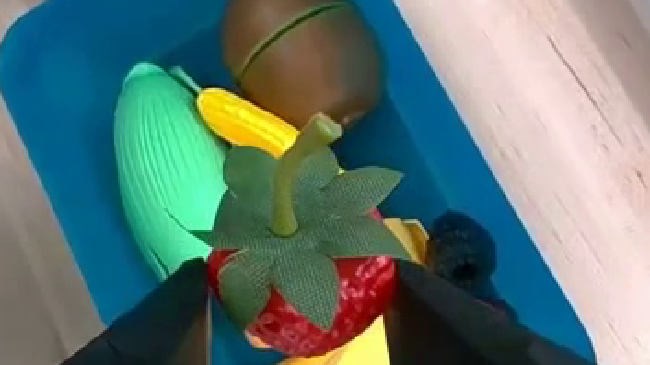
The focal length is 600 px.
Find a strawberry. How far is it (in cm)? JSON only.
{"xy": [304, 246], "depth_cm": 9.7}
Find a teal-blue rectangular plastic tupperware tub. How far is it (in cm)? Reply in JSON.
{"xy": [137, 13], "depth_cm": 22.3}
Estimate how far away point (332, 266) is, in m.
0.094
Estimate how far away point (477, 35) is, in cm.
22.9
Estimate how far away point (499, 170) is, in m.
0.225
